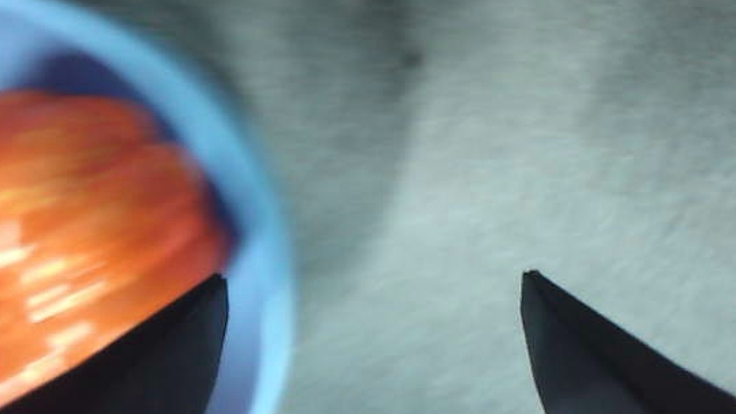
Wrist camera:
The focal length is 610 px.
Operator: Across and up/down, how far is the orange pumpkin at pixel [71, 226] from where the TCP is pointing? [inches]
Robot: Left: 2.5 inches; up: 0.4 inches
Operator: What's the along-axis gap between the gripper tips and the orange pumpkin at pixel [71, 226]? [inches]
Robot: 0.4 inches
